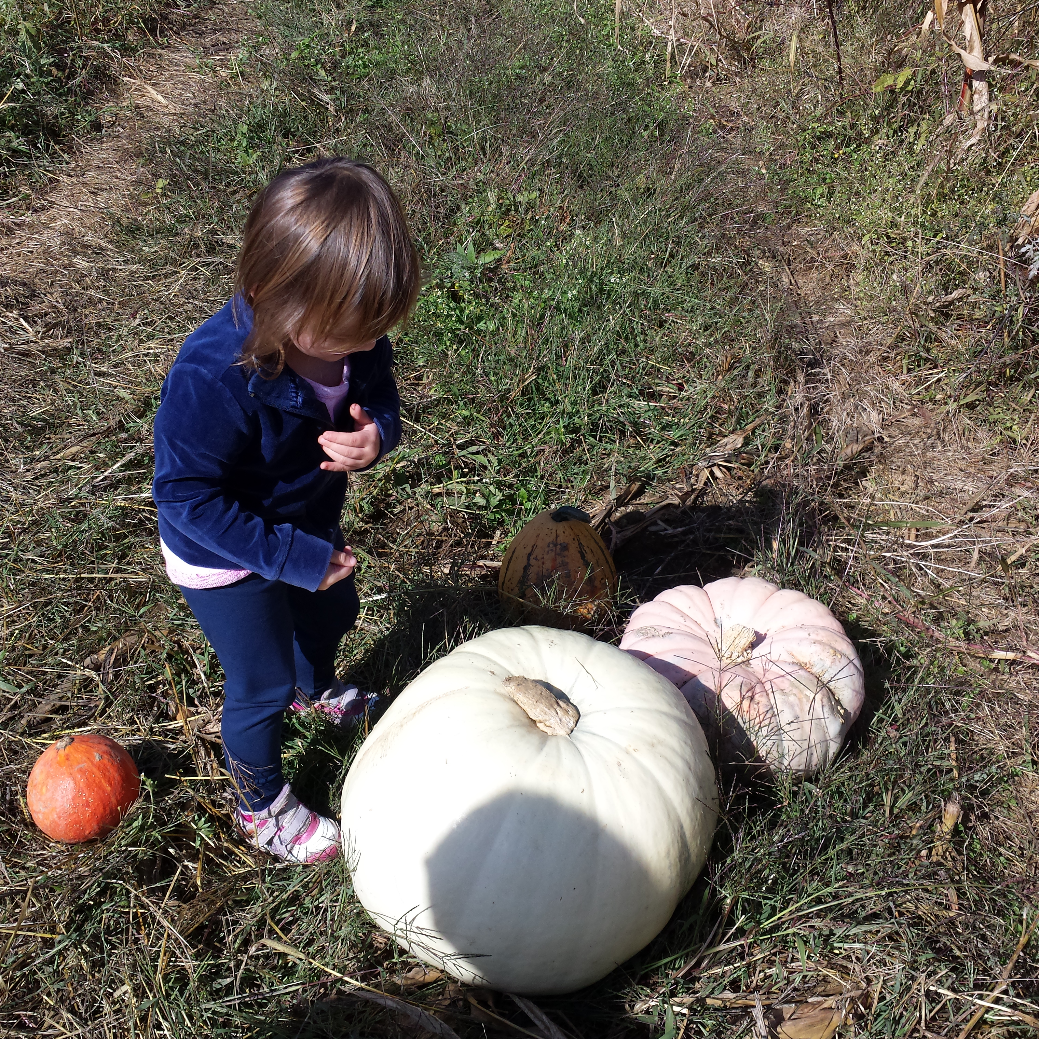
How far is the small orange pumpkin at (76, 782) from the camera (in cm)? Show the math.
Opposite edges: (26, 788), (139, 788)
True span ≈ 28.3 cm
Apparent span = 139 - 26 = 113 px
Focal length ≈ 900 px
Distance from the camera = focal length · true span / apparent span = 900 · 28.3 / 113 = 225.4 cm
